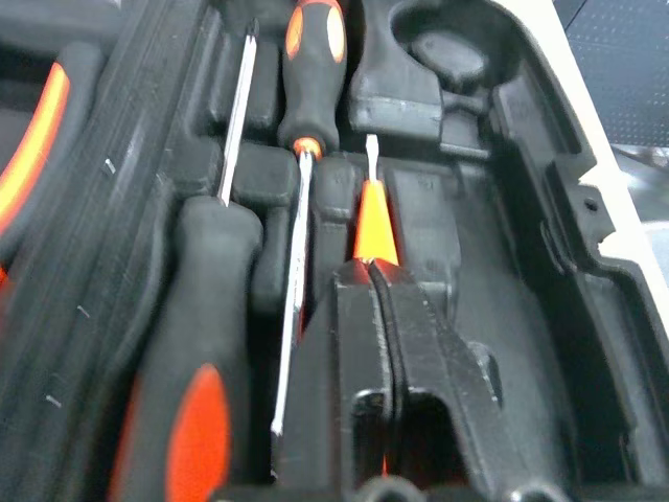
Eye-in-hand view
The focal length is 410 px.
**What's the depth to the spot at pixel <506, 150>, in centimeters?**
Approximately 14.7cm

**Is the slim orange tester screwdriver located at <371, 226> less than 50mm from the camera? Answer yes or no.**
No

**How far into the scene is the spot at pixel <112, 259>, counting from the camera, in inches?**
Approximately 3.5in

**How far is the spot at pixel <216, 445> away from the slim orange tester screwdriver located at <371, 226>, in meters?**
Approximately 0.063m

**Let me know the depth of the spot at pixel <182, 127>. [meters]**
Approximately 0.118m

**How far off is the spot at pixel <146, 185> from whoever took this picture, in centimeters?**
Approximately 10.3cm

